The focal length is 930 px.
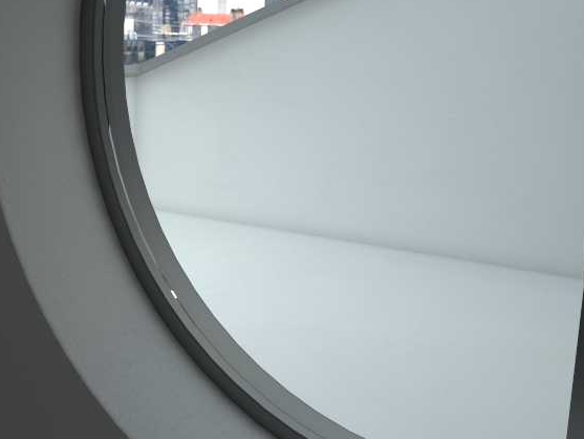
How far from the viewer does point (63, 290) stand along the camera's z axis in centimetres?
160

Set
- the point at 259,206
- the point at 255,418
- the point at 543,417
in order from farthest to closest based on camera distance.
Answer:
1. the point at 259,206
2. the point at 543,417
3. the point at 255,418

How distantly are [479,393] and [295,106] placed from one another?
762 centimetres

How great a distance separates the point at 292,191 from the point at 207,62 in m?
3.64

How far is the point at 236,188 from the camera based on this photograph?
865 inches

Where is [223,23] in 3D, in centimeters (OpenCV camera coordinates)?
(-236, -678, 3199)

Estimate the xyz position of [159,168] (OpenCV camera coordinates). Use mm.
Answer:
(-3144, -1211, 21931)

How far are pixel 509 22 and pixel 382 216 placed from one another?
5133 mm

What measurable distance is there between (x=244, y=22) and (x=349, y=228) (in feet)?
17.6

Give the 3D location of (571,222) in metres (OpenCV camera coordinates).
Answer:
(6.08, 0.05, 20.80)

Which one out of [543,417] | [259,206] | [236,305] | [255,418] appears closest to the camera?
[255,418]

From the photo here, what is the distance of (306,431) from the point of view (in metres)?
1.67

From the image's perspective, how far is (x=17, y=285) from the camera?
156 centimetres

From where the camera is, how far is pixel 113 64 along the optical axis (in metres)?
18.7

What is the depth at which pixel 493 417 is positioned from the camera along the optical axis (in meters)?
19.2

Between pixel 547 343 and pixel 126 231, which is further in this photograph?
pixel 547 343

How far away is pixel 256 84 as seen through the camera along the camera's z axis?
21.8 meters

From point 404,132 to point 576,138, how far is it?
3705mm

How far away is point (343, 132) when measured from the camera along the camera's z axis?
21.8 meters

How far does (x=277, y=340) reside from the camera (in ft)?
66.3

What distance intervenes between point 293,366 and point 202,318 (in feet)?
7.76

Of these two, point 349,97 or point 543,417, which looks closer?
point 543,417

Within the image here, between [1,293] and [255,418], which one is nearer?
[1,293]
